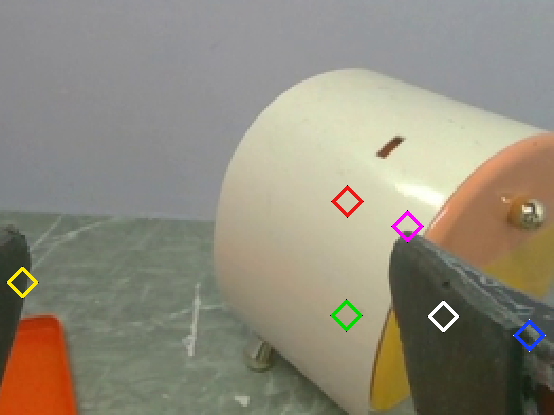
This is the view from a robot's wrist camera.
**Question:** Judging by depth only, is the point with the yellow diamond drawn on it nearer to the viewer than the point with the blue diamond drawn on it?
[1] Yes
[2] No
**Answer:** 2

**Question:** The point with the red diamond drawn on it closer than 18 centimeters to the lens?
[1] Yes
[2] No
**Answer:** 2

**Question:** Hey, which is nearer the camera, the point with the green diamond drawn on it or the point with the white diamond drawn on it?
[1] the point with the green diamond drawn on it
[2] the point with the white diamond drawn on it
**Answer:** 2

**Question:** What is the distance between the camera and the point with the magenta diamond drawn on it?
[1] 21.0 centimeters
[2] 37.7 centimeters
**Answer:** 2

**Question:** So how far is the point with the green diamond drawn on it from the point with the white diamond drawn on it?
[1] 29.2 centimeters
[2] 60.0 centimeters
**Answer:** 1

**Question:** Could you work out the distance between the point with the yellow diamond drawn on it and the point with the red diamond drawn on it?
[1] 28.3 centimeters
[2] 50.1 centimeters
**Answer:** 1

